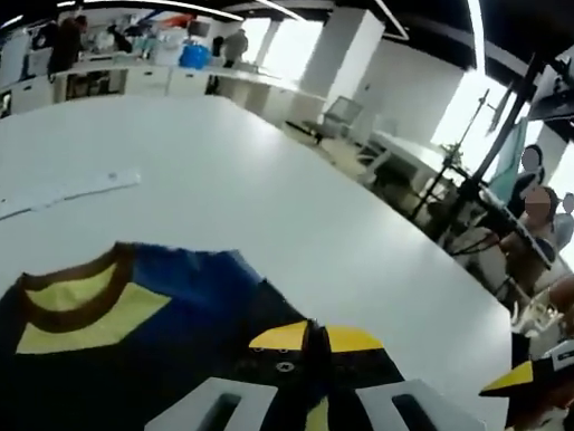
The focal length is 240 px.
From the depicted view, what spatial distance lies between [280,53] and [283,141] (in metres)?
5.06

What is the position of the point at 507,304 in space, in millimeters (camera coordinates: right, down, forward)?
(1334, 536, 900)

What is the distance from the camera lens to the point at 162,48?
148.2 cm

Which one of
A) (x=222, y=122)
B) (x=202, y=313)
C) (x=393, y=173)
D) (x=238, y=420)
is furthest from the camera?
(x=393, y=173)

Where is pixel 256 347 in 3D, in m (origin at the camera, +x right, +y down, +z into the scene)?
(-0.014, 0.053, 0.085)

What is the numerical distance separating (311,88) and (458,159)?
120.90 inches

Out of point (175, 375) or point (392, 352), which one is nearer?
point (175, 375)

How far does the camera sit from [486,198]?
499 mm

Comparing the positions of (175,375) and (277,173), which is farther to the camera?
(277,173)

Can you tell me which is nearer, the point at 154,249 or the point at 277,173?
the point at 154,249

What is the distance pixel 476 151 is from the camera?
2.60 m

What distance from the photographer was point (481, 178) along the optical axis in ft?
1.70

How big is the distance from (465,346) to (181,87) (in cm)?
239.8

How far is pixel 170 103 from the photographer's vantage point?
0.61 m

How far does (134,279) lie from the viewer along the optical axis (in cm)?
16.7

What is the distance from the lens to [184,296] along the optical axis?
0.18 m

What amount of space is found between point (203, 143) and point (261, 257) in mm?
297

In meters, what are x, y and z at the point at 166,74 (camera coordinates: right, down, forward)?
(-1.085, -1.233, 1.621)

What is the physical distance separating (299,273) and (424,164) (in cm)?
175.7

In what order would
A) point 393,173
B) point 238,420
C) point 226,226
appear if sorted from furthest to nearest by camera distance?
point 393,173
point 226,226
point 238,420

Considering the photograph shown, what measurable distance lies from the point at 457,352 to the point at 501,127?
2.060 feet

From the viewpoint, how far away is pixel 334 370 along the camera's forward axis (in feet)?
0.23

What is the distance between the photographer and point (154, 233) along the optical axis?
22.2cm
